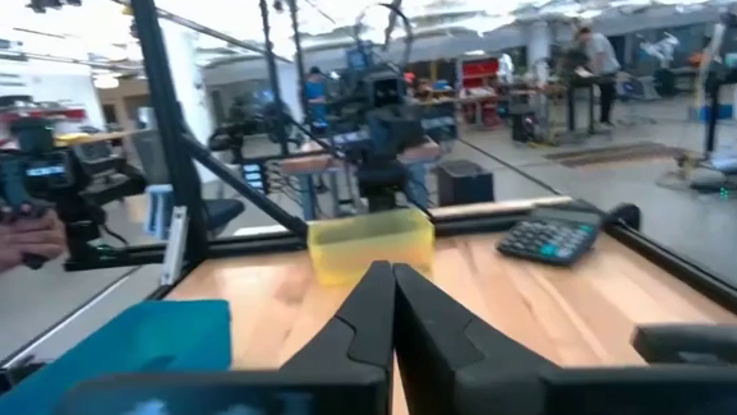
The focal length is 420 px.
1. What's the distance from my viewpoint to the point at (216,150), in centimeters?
189.3 centimeters
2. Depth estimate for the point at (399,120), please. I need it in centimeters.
55.9 centimeters
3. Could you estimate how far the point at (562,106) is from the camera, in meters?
5.499 meters
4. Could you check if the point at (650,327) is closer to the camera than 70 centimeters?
Yes
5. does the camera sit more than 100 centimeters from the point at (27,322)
Yes
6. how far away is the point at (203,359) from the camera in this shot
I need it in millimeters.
394 millimeters
